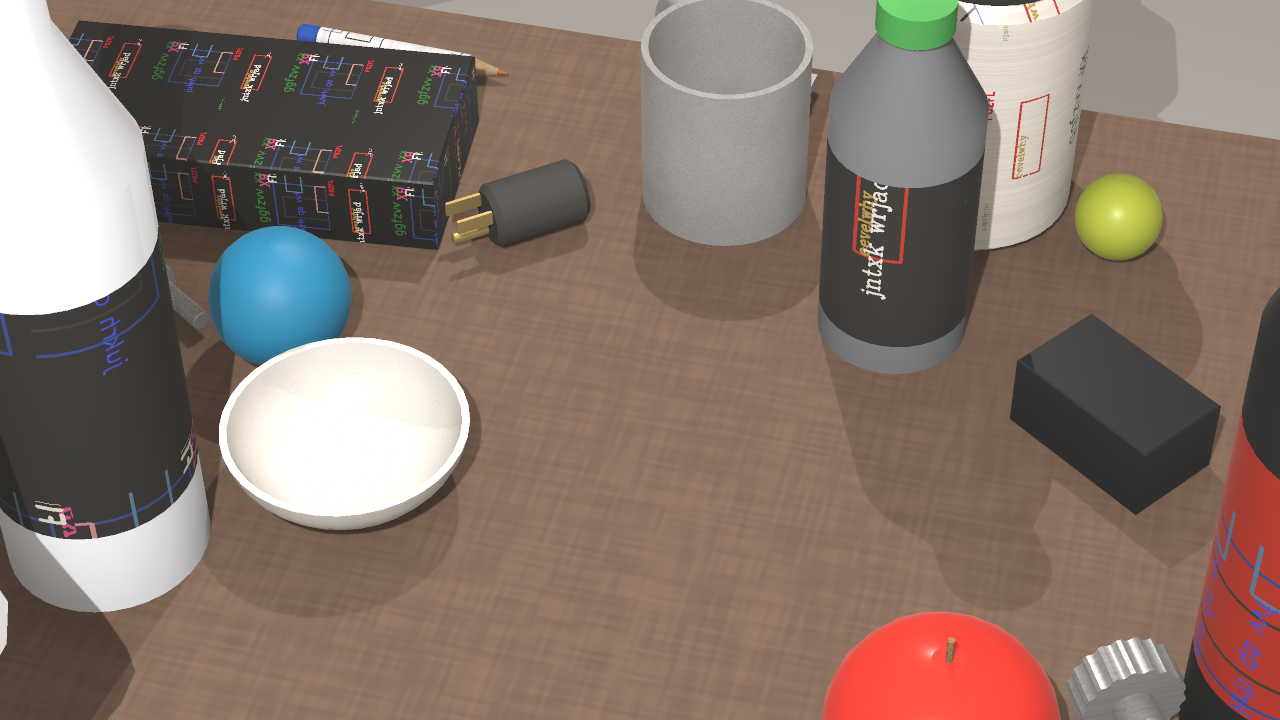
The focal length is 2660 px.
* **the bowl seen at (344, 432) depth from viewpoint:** 1041 millimeters
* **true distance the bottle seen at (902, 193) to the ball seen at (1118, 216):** 131 millimeters
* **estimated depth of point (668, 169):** 1108 millimeters
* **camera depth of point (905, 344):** 1057 millimeters
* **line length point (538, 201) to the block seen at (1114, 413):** 260 millimeters
